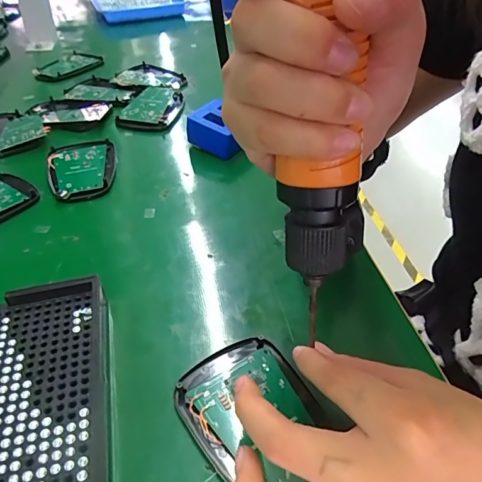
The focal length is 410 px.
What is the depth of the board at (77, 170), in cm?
39.3
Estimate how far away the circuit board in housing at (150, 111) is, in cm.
48.0
